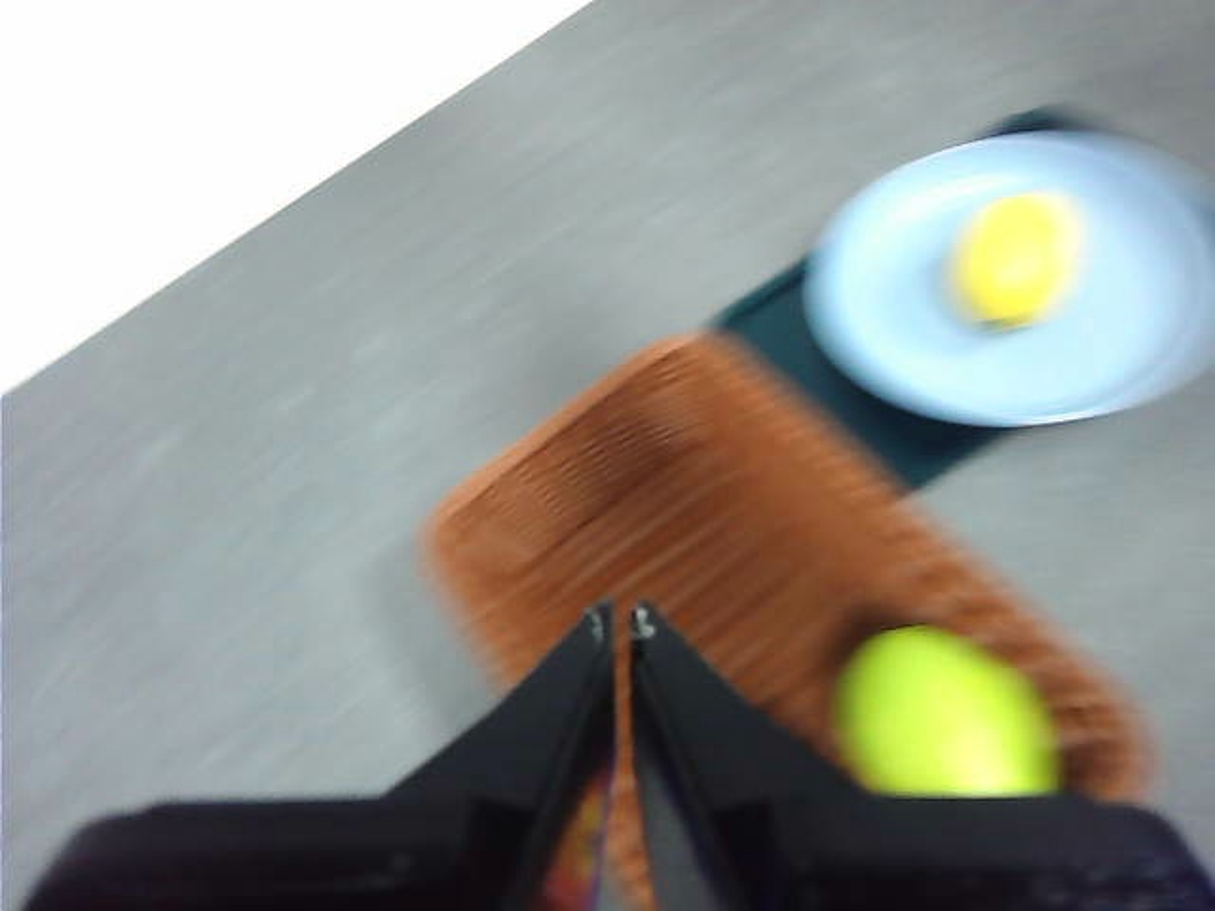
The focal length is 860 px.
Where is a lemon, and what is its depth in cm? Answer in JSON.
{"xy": [1014, 264], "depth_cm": 43.8}
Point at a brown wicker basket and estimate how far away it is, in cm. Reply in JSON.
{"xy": [690, 488], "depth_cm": 47.6}
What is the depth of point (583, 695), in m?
0.098
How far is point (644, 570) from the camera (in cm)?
45.9
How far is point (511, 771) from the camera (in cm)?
8.2
